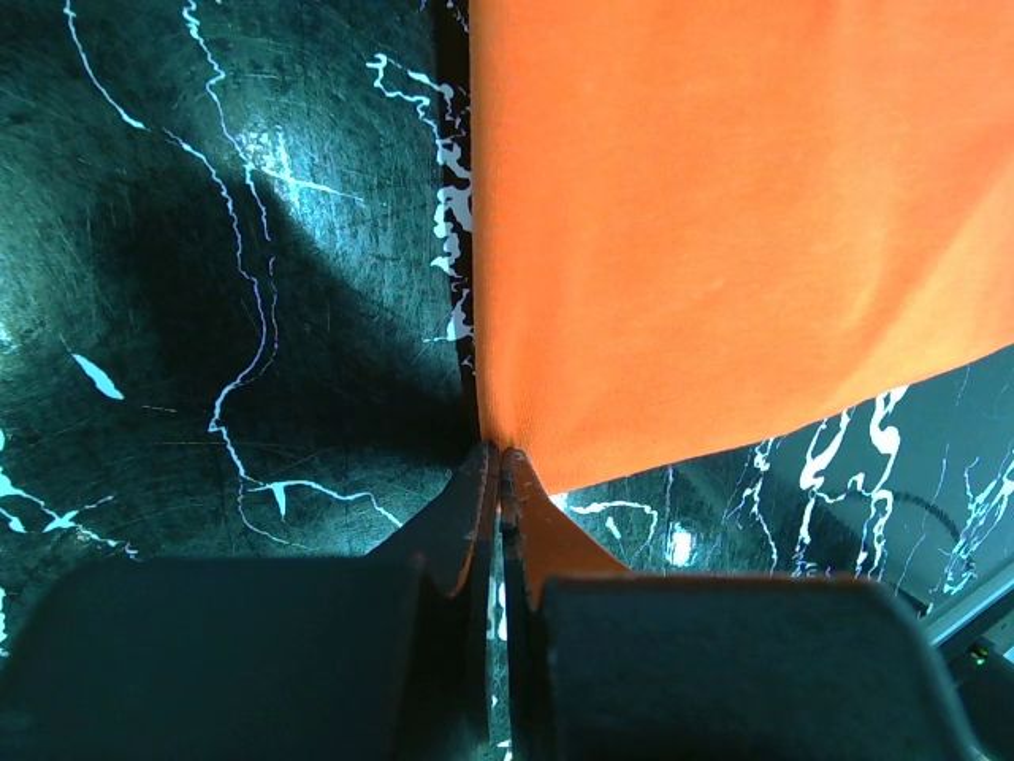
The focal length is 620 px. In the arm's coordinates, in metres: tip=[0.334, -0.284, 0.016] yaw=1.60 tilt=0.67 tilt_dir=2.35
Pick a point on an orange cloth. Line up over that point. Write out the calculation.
Orange cloth: pixel (745, 205)
Going straight down, the gripper lands at: (500, 465)
Error right in the image ~ 0.067 m
Error up in the image ~ 0.058 m
Image right, in the arm's axes = (cos(yaw), sin(yaw)) = (cos(1.60), sin(1.60)) = (-0.029, 1.000)
Image up, in the arm's axes = (-sin(yaw), cos(yaw)) = (-1.000, -0.029)
Move = error right * image right + error up * image up = 0.067 * (-0.029, 1.000) + 0.058 * (-1.000, -0.029) = (-0.060, 0.065) m
Goal = tip + move = (0.334, -0.284) + (-0.060, 0.065) = (0.274, -0.219) m
Length of the move = sqrt((-0.060)**2 + 0.065**2) = 0.088 m
Lined up already (within 0.02 m)? 0.088 >= 0.02, so no
